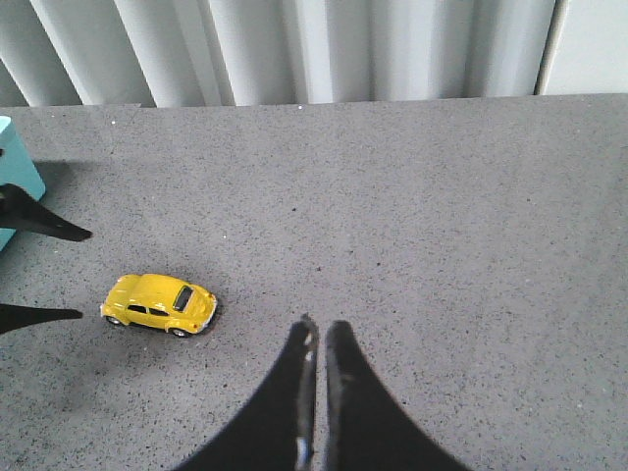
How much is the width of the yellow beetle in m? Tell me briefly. I'd put it at 0.047 m.
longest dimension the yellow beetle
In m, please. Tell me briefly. 0.103 m or so.
